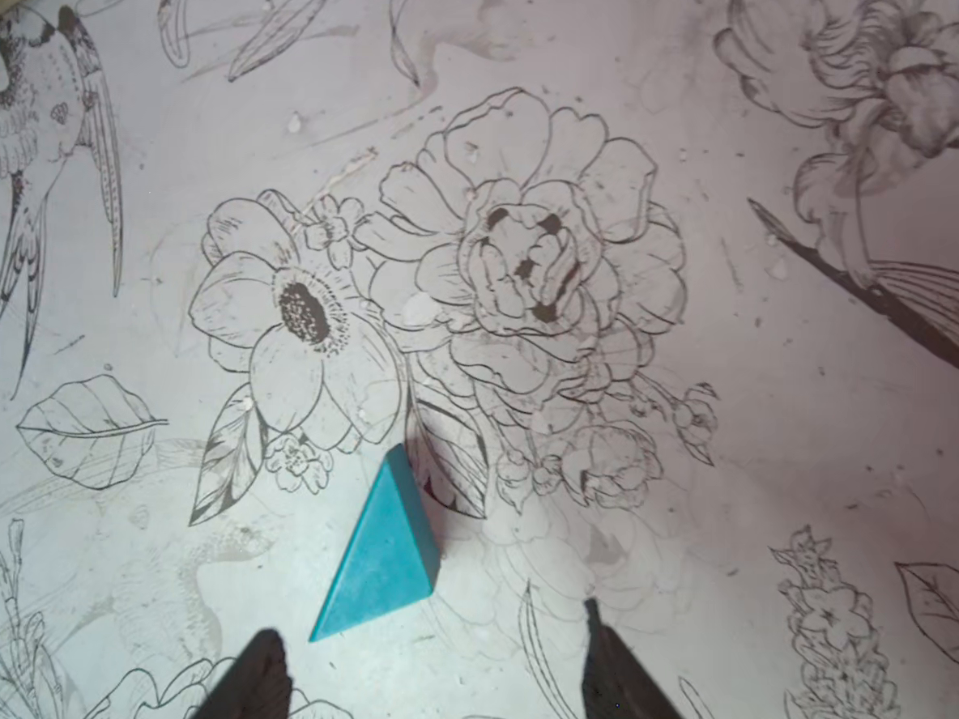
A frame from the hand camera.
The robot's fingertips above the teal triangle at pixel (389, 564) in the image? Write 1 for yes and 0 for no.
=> 0
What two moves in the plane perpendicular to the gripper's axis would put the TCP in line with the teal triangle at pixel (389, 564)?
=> left by 14 mm, then down by 36 mm
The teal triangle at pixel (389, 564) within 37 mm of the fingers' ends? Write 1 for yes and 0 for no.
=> 0
